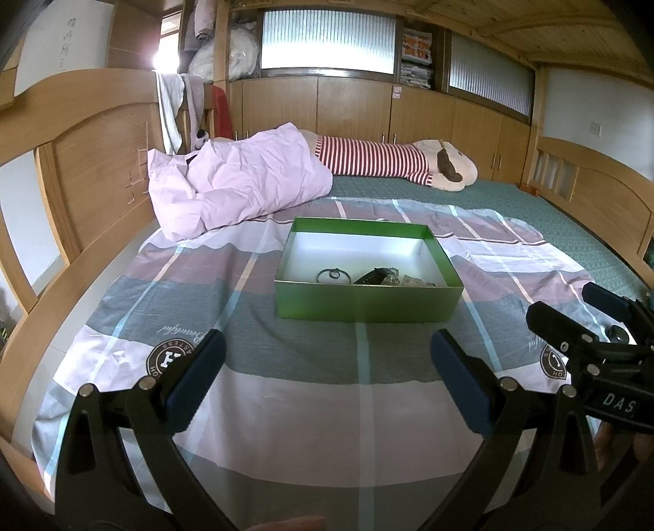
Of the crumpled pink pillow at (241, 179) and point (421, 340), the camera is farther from the crumpled pink pillow at (241, 179).
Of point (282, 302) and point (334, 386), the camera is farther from point (282, 302).
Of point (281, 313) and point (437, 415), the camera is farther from point (281, 313).
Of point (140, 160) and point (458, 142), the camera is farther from point (458, 142).
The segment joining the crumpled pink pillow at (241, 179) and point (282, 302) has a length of 41.0 centimeters.
